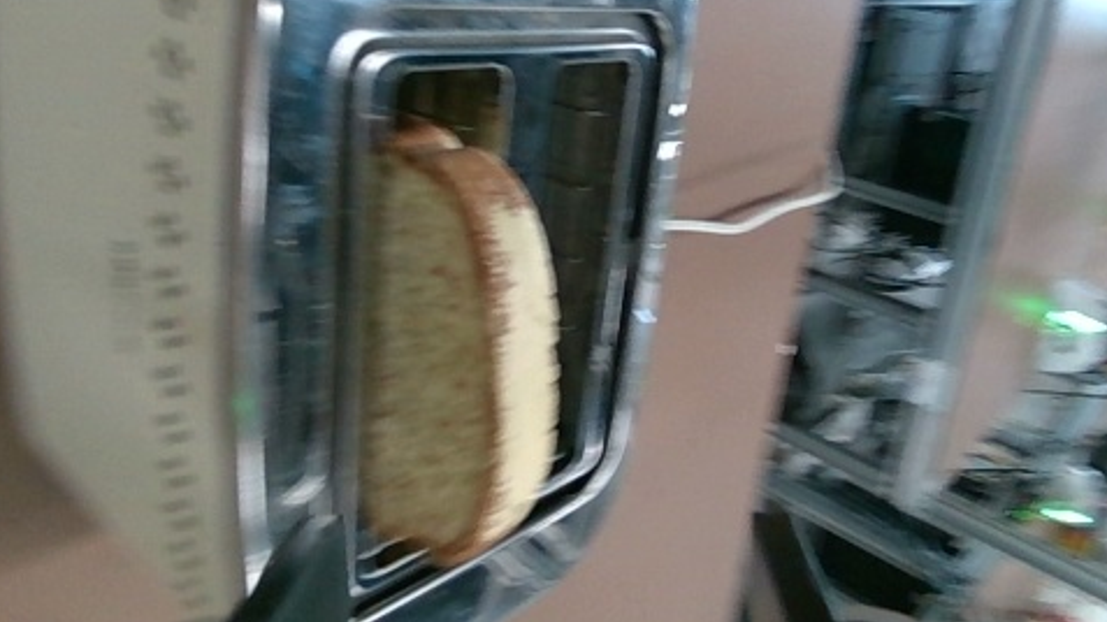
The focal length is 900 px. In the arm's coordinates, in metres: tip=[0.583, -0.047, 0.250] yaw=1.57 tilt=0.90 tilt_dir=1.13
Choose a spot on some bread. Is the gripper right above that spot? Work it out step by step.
Bread: at (462, 344)
Where the gripper would land: (320, 388)
Error right in the image ≈ 0.018 m
Error up in the image ≈ 0.016 m
Image right, in the arm's axes = (cos(yaw), sin(yaw)) = (cos(1.57), sin(1.57)) = (0.001, 1.000)
Image up, in the arm's axes = (-sin(yaw), cos(yaw)) = (-1.000, 0.001)
Move = error right * image right + error up * image up = 0.018 * (0.001, 1.000) + 0.016 * (-1.000, 0.001) = (-0.016, 0.018) m
Target = tip + move = (0.583, -0.047) + (-0.016, 0.018) = (0.567, -0.029) m
Length of the move = sqrt((-0.016)^2 + 0.018^2) = 0.024 m
Lined up (within 0.02 m)? 0.024 >= 0.02, so no
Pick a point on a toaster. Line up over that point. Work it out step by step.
Toaster: at (96, 193)
Where the gripper would land: (320, 388)
Error right in the image ≈ -0.011 m
Error up in the image ≈ 0.030 m
Image right, in the arm's axes = (cos(yaw), sin(yaw)) = (cos(1.57), sin(1.57)) = (0.001, 1.000)
Image up, in the arm's axes = (-sin(yaw), cos(yaw)) = (-1.000, 0.001)
Move = error right * image right + error up * image up = -0.011 * (0.001, 1.000) + 0.030 * (-1.000, 0.001) = (-0.030, -0.011) m
Target = tip + move = (0.583, -0.047) + (-0.030, -0.011) = (0.553, -0.058) m
Length of the move = sqrt((-0.030)^2 + (-0.011)^2) = 0.032 m
Lined up before the move (within 0.02 m)? 0.032 >= 0.02, so no
